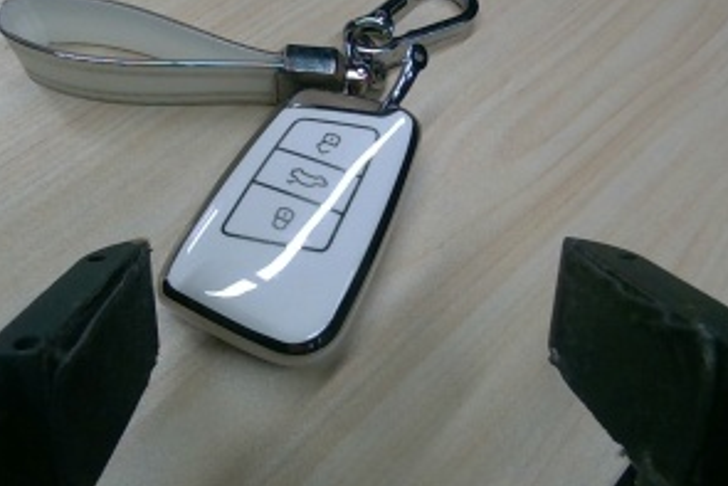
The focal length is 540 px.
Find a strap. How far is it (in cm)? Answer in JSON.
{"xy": [85, 25], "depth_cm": 15.0}
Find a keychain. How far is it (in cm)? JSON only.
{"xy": [272, 260], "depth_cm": 11.1}
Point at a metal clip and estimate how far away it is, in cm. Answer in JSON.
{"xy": [376, 50], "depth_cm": 14.6}
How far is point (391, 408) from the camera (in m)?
0.113
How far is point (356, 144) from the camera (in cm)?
12.2
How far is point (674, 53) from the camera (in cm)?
15.7
